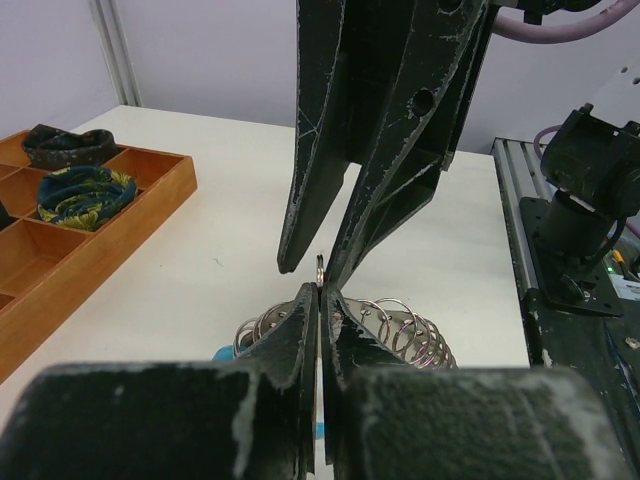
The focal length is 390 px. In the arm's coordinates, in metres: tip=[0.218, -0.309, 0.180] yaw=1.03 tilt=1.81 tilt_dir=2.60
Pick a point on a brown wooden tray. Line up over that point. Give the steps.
Brown wooden tray: at (43, 282)
Going straight down, the gripper lands at: (323, 479)
Offset right in the image ≈ -0.226 m
Offset up in the image ≈ 0.124 m
Image right, in the arm's axes = (cos(yaw), sin(yaw)) = (cos(1.03), sin(1.03)) = (0.515, 0.857)
Image up, in the arm's axes = (-sin(yaw), cos(yaw)) = (-0.857, 0.515)
Move = offset right × image right + offset up × image up = -0.226 × (0.515, 0.857) + 0.124 × (-0.857, 0.515) = (-0.223, -0.130) m
New position = tip + move = (0.218, -0.309) + (-0.223, -0.130) = (-0.005, -0.439) m
Length of the move = √((-0.223)² + (-0.130)²) = 0.258 m
Lined up before moving (within 0.02 m)? 0.258 ≥ 0.02, so no
